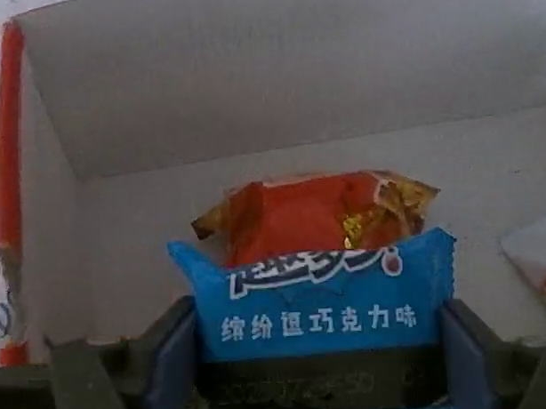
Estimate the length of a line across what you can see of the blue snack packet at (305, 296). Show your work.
Real size ≈ 5.4 cm
Opposite edges: (196, 302), (452, 289)
Apparent size = √((452 - 196)² + (302 - 289)²) = 256 px
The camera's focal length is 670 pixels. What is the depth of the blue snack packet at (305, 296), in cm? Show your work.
Distance = focal length × real size / apparent size = 670 × 5.4 / 256 = 14.1 cm
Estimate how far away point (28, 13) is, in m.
0.205
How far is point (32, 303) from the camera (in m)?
0.170
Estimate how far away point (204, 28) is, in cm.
23.5
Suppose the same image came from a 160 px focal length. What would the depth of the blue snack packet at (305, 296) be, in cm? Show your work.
Distance = focal length × real size / apparent size = 160 × 5.4 / 256 = 3.4 cm
